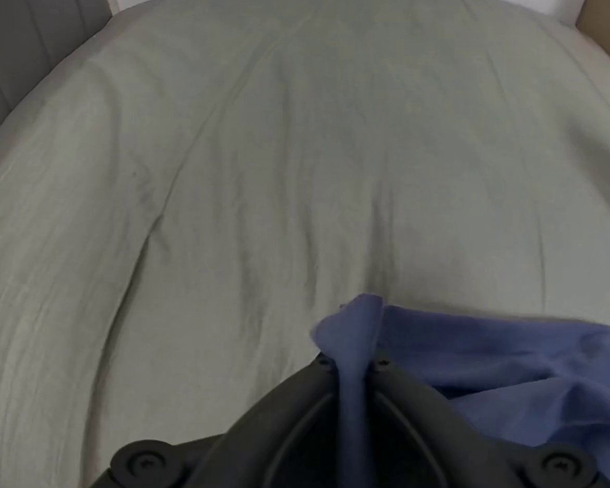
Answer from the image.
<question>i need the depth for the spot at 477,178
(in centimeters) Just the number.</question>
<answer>18.8</answer>
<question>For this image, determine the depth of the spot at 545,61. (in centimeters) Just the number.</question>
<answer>30.0</answer>
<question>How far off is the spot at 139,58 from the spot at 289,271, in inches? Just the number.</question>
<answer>16.3</answer>
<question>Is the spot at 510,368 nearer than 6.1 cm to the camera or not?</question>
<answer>no</answer>
